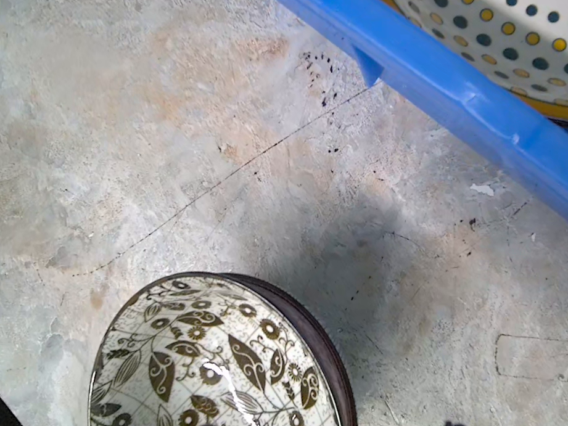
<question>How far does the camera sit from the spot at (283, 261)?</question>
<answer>~235 millimetres.</answer>
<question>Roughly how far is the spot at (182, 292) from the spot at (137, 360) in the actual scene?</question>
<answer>~43 millimetres.</answer>
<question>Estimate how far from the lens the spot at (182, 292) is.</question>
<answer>~180 millimetres.</answer>
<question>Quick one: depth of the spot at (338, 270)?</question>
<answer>~223 millimetres.</answer>
